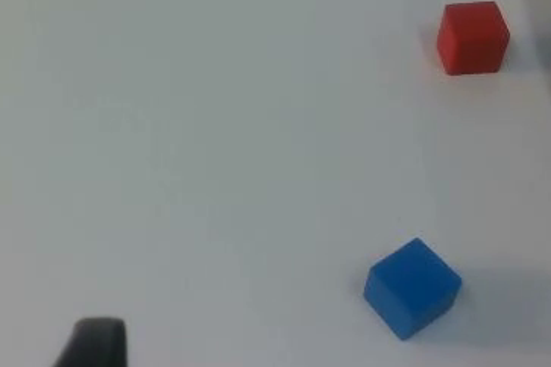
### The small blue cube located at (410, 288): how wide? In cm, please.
3.8 cm

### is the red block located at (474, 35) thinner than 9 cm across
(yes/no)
yes

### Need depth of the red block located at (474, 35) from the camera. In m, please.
0.507 m

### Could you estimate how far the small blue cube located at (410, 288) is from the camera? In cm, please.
41.3 cm

